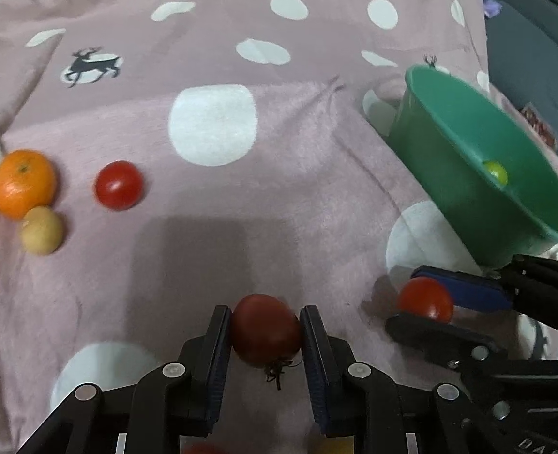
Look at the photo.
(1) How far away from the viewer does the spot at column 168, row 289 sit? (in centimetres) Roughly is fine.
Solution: 14 cm
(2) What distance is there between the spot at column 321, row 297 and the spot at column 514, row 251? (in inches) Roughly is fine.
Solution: 6 in
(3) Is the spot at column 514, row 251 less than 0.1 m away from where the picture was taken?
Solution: no
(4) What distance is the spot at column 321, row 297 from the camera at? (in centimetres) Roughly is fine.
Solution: 16 cm
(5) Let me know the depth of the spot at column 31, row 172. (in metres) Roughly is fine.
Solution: 0.12 m
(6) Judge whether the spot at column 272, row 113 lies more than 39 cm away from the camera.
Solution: no
